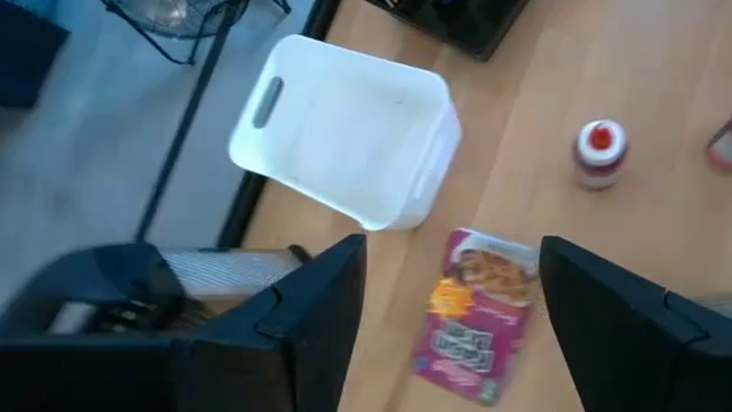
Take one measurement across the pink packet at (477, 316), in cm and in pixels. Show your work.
Physical size ≈ 7.7 cm
Edge pixels: (429, 301), (523, 331)
Size in pixels = √((523 - 429)² + (331 - 301)²) = 99 px
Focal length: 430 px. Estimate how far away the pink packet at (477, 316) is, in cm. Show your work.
Distance = focal length · physical size / size in pixels = 430 · 7.7 / 99 = 33.4 cm
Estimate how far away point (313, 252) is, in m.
0.447
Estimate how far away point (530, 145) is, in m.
0.390
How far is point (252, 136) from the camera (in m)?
0.428
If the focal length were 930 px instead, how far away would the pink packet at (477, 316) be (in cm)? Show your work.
Distance = focal length · physical size / size in pixels = 930 · 7.7 / 99 = 72.3 cm
